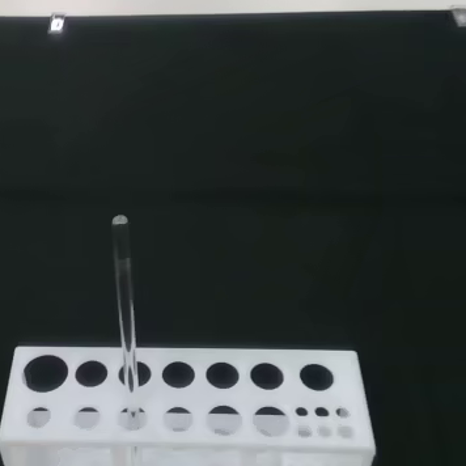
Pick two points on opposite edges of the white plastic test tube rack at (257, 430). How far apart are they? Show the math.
Real size: about 22.5 cm
Opposite edges: (0, 428), (371, 428)
Size in the image = 371 - 0 = 371 px
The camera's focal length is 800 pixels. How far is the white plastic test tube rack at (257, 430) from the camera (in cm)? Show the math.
Depth = focal length * real size / size in the image = 800 * 22.5 / 371 = 48.5 cm
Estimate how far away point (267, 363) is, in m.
0.522
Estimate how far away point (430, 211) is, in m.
0.745
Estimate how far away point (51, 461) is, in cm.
55.5
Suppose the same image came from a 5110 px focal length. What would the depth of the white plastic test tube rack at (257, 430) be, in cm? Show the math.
Depth = focal length * real size / size in the image = 5110 * 22.5 / 371 = 309.9 cm
